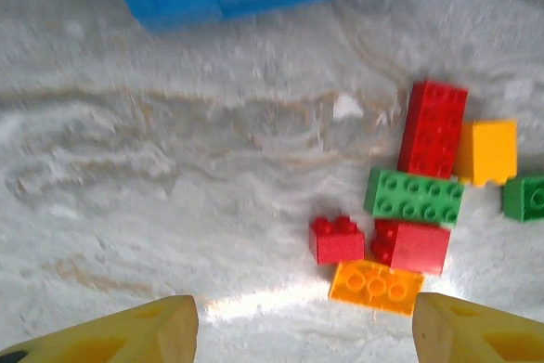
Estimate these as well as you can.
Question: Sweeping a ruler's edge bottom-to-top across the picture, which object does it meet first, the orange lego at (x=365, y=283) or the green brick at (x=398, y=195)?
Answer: the orange lego

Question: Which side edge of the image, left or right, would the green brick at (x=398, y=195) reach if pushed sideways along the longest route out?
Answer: left

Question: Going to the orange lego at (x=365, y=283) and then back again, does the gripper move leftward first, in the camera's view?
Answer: no

